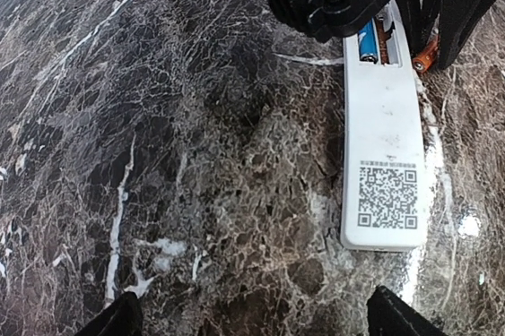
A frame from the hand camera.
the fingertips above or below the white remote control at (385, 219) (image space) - Below.
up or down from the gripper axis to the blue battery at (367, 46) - Up.
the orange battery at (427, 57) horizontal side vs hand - Right.
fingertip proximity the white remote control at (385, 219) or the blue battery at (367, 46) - The white remote control.
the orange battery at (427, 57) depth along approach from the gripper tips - 102 millimeters.
